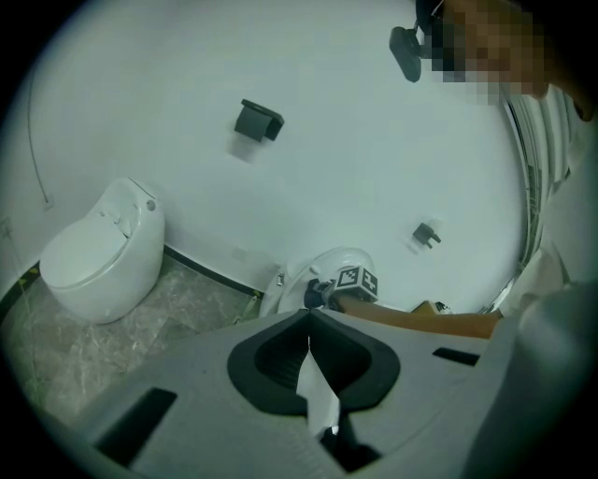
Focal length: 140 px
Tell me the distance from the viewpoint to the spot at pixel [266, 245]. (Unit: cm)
81cm.
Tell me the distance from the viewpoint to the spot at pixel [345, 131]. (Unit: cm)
53cm.
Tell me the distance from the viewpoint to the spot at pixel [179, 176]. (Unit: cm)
59cm.
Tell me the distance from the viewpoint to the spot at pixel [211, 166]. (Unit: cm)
59cm.
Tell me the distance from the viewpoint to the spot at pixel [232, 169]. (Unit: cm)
61cm.
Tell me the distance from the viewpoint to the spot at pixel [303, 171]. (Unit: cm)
62cm.
